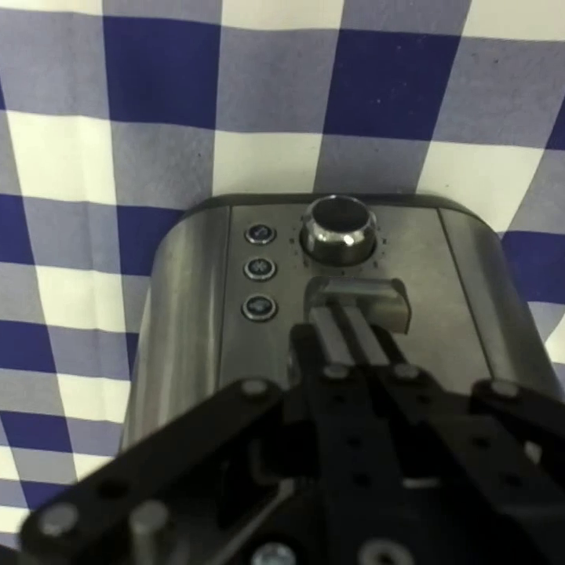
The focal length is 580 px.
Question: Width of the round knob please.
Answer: 1.0 inches

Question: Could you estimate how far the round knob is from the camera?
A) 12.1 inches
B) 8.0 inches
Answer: B) 8.0 inches

